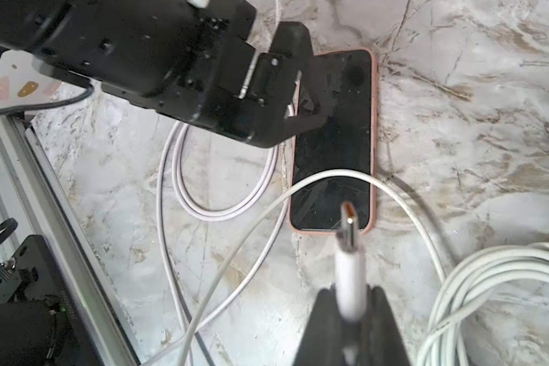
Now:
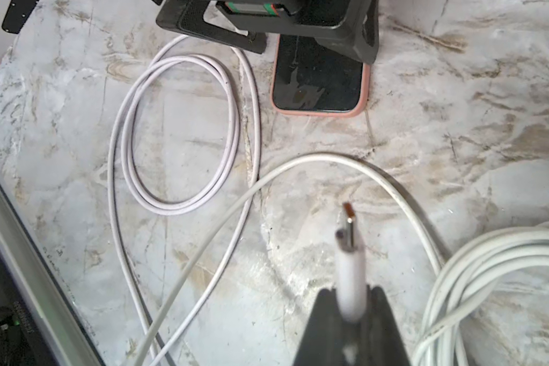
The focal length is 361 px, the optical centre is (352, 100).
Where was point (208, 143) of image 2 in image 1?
[249, 161]
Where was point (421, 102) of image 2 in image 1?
[433, 139]
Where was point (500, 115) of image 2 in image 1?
[498, 154]
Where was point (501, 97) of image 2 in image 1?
[500, 140]
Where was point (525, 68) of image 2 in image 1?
[519, 117]
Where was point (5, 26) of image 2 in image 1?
hidden
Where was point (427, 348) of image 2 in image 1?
[433, 341]
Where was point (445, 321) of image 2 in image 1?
[450, 318]
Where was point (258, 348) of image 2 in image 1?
[282, 342]
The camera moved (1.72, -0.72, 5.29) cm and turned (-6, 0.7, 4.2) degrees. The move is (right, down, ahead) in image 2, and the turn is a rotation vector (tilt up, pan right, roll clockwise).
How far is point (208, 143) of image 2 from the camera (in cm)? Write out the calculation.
In image 1: (249, 161)
Lens distortion: small
Without the rotation = (249, 161) rotated by (6, -0.7, -4.2) degrees = (249, 130)
Shift in x = 249 - 208 = 41 px
Pixels from centre = 249 - 352 = -103 px
Depth = (focal length · move right - pixels from centre · move ahead) / shift = (361 · 1.72 - (-103) · 5.29) / 41 = (620.92 - (-544.87)) / 41 = 1165.79 / 41 = 28.4 cm
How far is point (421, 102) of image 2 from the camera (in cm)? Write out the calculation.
In image 1: (433, 139)
Lens distortion: small
Without the rotation = (433, 139) rotated by (6, -0.7, -4.2) degrees = (429, 95)
Shift in x = 429 - 421 = 8 px, too small to triangulate
Depth by eye ≈ 23.7 cm
